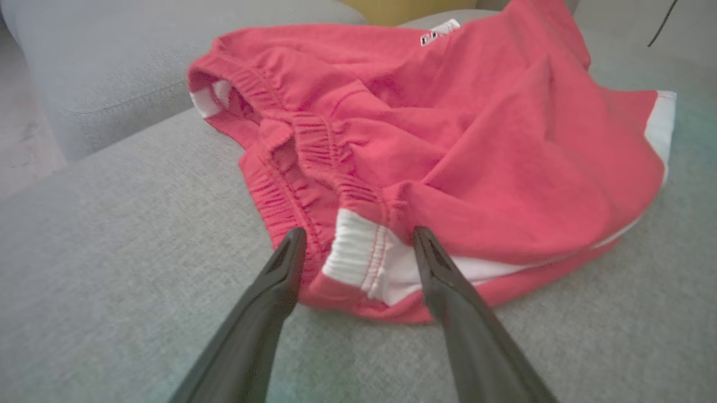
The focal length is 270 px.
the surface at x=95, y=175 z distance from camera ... 6.5 in
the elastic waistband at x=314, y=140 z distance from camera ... 4.6 in
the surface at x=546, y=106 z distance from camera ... 4.5 in
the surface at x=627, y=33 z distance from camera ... 27.7 in
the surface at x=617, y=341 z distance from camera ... 3.7 in
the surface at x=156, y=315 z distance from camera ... 3.9 in
